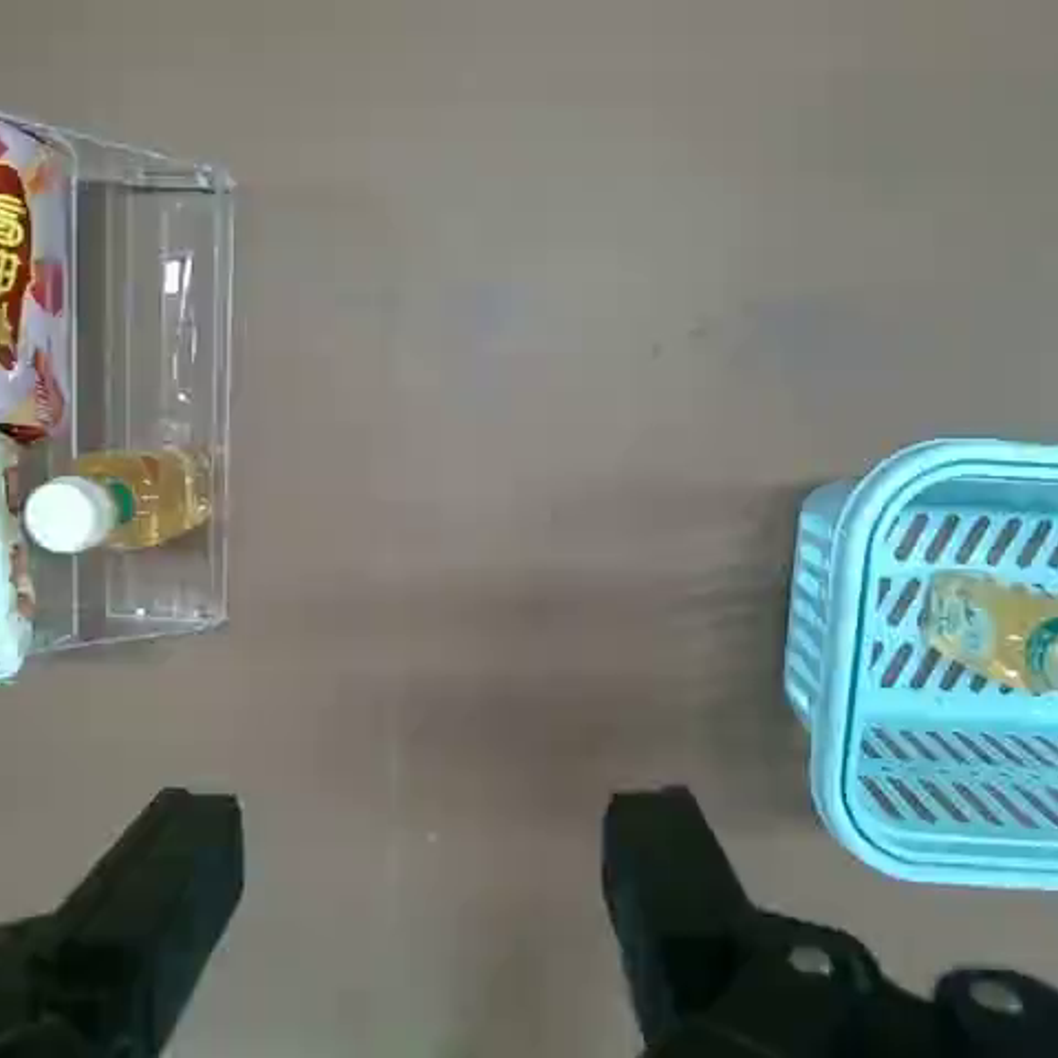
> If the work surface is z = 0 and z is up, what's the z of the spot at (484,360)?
It's 0.0 centimeters up.
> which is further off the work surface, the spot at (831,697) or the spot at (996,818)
The spot at (831,697) is higher.
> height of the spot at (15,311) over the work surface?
Its height is 12.6 centimeters.
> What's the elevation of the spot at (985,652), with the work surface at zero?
Its height is 8.8 centimeters.
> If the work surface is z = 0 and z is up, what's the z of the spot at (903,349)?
It's 0.0 centimeters up.
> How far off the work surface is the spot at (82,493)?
It's 16.0 centimeters up.
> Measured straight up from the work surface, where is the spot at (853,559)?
Its height is 18.0 centimeters.
